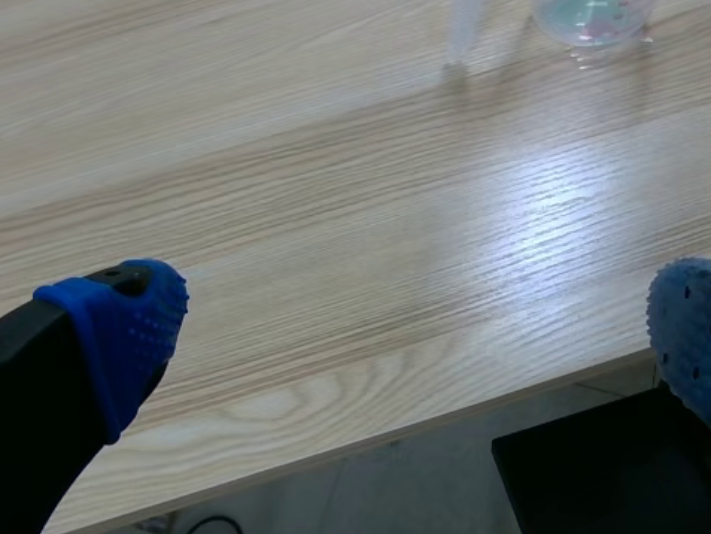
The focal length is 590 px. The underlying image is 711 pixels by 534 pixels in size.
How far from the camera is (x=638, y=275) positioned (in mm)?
279

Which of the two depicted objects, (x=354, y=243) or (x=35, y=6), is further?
(x=35, y=6)

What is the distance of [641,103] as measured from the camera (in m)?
0.333

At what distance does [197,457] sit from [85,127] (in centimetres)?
25.6

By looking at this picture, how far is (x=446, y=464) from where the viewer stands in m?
0.920

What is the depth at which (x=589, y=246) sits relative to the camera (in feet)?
0.956

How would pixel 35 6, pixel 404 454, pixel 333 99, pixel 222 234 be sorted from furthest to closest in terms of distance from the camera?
1. pixel 404 454
2. pixel 35 6
3. pixel 333 99
4. pixel 222 234

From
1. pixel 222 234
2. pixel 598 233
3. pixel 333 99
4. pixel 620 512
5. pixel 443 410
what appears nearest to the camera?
pixel 443 410

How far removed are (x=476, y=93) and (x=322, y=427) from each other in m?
0.222

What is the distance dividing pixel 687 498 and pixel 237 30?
48.3 centimetres

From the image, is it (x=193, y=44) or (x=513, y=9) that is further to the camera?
(x=193, y=44)

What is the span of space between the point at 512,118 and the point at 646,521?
311 mm

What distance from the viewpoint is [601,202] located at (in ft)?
0.996

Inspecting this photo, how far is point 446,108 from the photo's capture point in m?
0.358

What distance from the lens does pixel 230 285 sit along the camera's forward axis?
0.318 meters

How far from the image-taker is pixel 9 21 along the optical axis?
0.495m

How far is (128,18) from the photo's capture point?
18.52 inches

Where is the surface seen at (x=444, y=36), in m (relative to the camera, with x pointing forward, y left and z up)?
(0.393, -0.061, 0.156)

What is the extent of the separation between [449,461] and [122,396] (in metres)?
0.892

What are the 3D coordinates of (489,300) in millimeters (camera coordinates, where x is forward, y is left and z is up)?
(286, -66, -16)

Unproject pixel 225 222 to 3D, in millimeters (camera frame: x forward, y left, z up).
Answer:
(341, 75, 26)

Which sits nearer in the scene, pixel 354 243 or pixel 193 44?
pixel 354 243

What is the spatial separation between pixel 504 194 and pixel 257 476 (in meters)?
0.190
